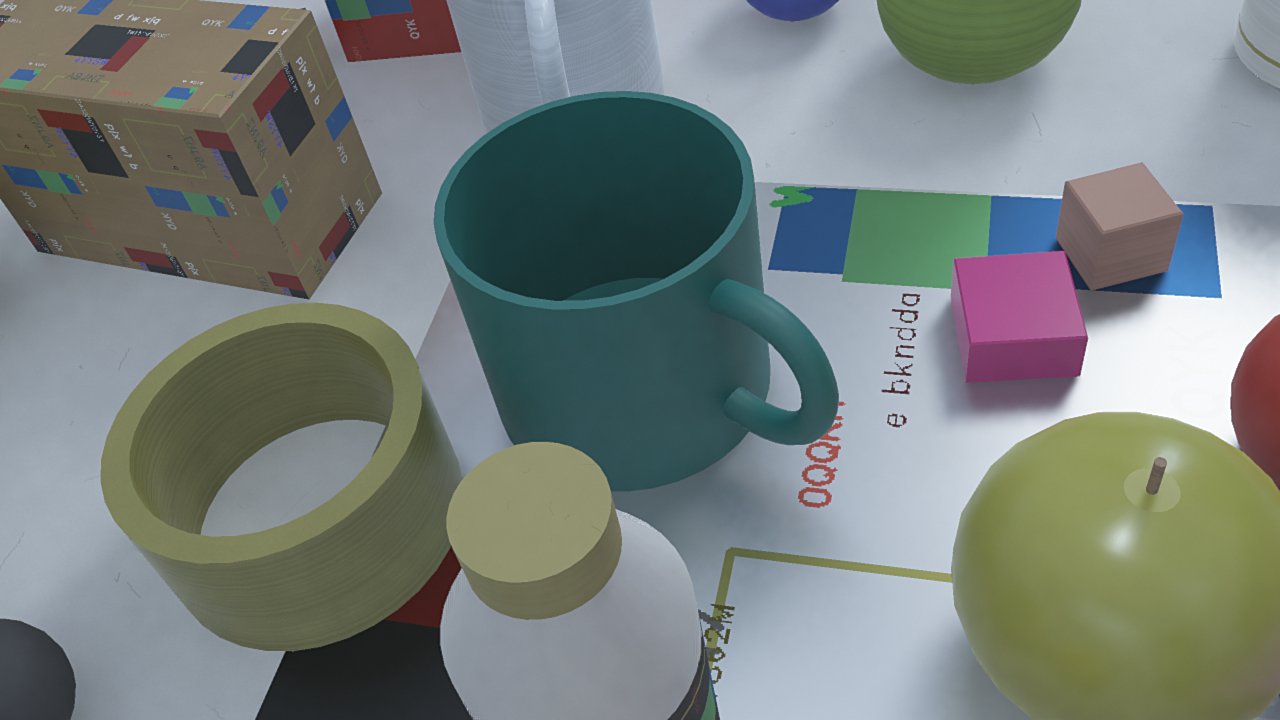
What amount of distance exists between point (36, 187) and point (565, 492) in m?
0.32

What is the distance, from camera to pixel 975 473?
356 mm

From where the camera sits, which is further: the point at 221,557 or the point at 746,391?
the point at 746,391

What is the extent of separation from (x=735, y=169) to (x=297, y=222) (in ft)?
0.55

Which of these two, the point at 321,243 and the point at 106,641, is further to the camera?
the point at 321,243

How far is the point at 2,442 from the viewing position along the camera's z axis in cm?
41.8

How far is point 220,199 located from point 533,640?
25.2 cm

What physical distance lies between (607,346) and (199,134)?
0.17m

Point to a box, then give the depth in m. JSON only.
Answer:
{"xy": [180, 140], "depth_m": 0.396}

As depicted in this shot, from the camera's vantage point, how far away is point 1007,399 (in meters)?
0.37

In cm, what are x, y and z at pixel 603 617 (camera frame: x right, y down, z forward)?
(-0.7, 4.7, 22.2)

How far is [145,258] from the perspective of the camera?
1.507 feet

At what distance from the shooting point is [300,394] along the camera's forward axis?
392 millimetres

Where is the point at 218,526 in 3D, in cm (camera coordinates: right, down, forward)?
(-13.2, 5.2, 38.1)

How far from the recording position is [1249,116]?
1.442ft

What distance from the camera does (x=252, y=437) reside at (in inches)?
15.54

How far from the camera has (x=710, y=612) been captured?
33.8 centimetres

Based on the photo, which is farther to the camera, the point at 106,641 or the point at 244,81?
the point at 244,81
